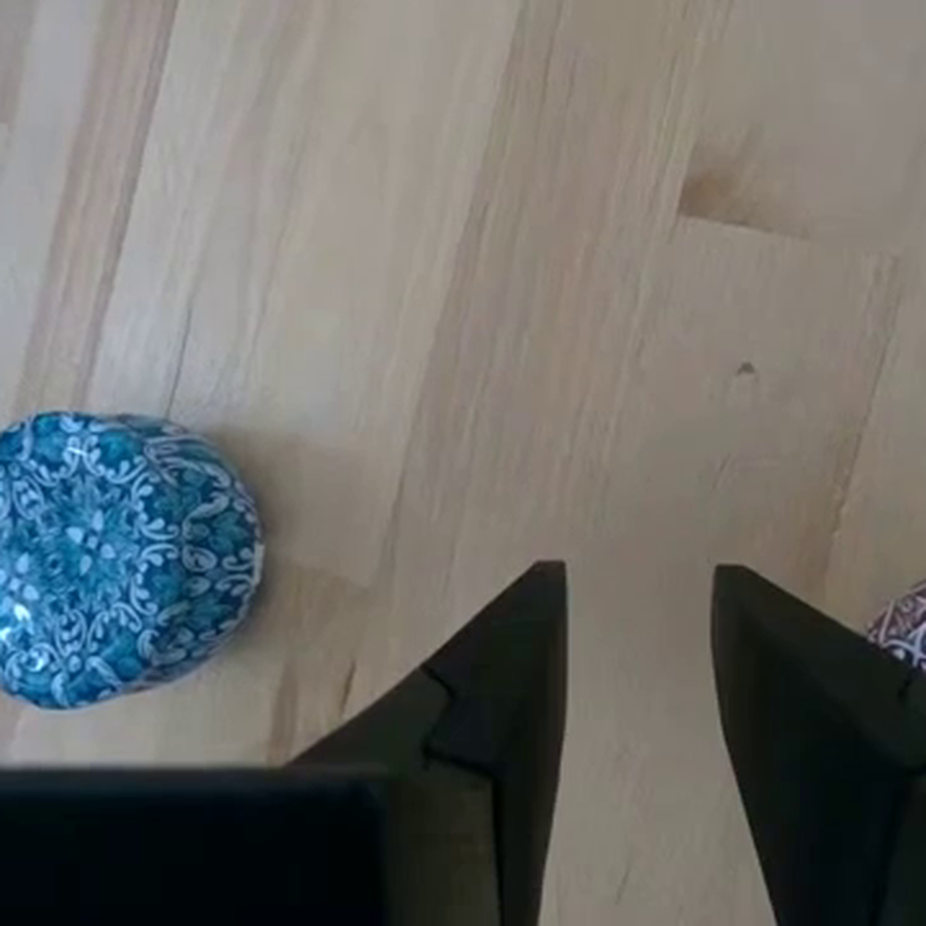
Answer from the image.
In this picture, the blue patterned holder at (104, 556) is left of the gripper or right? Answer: Left.
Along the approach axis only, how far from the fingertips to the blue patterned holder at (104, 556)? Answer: About 49 mm.
